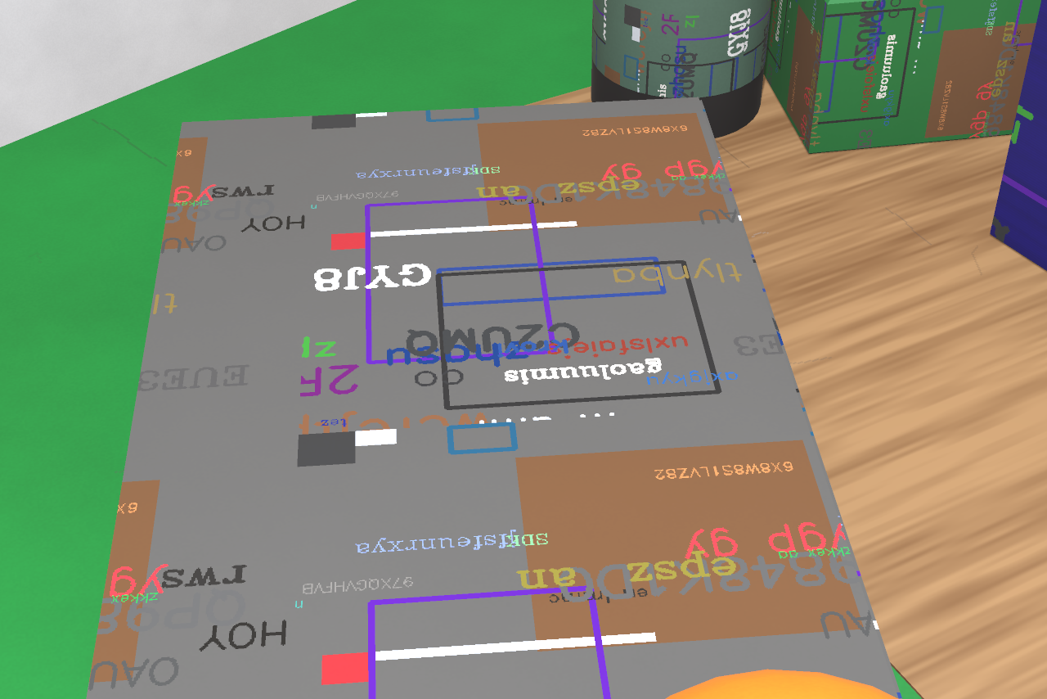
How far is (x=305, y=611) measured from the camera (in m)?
0.30

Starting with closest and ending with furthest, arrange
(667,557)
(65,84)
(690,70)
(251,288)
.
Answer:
(667,557) → (251,288) → (690,70) → (65,84)

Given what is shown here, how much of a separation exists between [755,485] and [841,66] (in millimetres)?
167

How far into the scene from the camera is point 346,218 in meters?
0.40

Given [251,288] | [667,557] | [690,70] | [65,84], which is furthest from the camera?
[65,84]

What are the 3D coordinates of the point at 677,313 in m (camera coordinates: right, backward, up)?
(0.036, -0.368, 0.008)

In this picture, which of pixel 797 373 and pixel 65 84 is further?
pixel 65 84

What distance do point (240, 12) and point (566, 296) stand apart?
459 mm

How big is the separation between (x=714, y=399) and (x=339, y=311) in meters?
0.09

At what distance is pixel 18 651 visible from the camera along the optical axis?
31.9 centimetres

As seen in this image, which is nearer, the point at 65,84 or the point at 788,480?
the point at 788,480

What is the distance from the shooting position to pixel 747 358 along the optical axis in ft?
1.16

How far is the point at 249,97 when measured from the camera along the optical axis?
0.49 m

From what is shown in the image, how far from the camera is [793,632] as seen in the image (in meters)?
0.29

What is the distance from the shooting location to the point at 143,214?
44.0cm

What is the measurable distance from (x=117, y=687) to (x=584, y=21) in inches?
12.32

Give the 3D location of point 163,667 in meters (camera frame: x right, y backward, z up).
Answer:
(-0.066, -0.287, -0.058)

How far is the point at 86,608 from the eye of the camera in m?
0.33

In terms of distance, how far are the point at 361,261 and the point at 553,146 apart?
71 mm

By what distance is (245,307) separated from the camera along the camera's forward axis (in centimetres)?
37.1

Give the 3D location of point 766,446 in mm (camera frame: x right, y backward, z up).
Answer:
(51, -332, -21)

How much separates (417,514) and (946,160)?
221 mm
